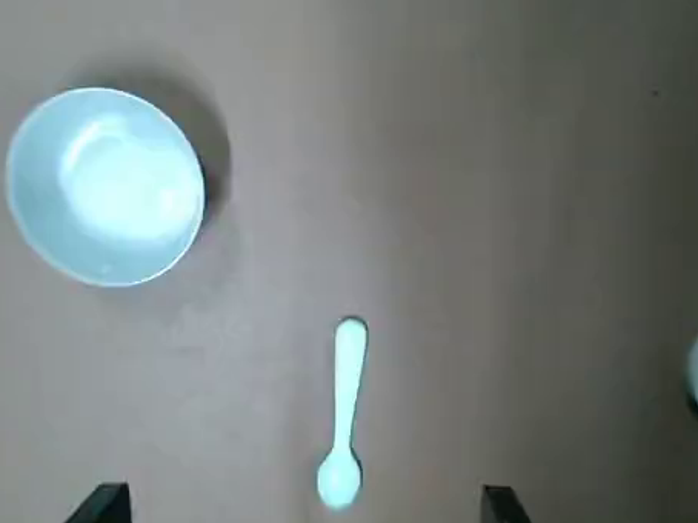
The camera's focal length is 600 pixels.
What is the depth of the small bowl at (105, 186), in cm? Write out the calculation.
True size ~ 12.4 cm
Edge pixels: (105, 88), (105, 286)
Apparent size = 286 - 88 = 198 px
Distance from the camera = focal length * true size / apparent size = 600 * 12.4 / 198 = 37.6 cm
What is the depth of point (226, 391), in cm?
44.8
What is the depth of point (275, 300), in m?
0.428
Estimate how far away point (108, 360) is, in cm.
44.1
